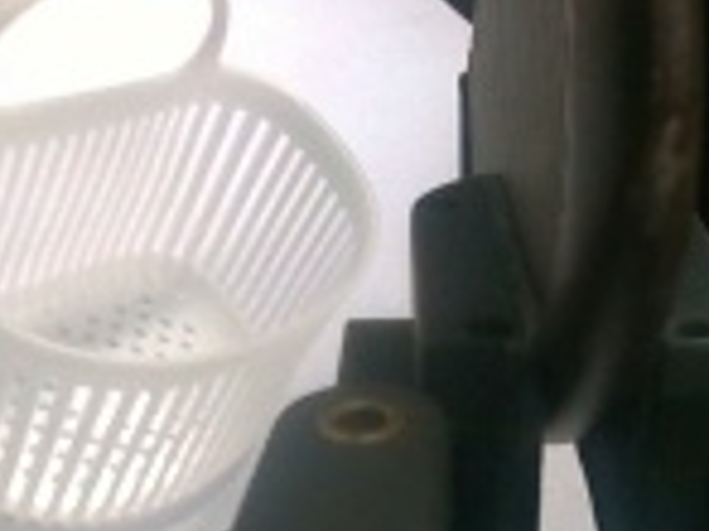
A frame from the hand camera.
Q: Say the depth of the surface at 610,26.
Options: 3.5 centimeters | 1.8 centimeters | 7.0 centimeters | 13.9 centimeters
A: 7.0 centimeters
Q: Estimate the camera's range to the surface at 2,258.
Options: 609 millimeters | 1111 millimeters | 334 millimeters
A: 334 millimeters
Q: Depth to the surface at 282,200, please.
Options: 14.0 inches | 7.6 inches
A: 14.0 inches
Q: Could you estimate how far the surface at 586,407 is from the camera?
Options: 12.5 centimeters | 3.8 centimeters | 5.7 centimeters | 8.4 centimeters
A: 8.4 centimeters
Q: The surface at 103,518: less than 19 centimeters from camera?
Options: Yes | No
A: No
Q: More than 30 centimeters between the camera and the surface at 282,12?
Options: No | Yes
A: Yes
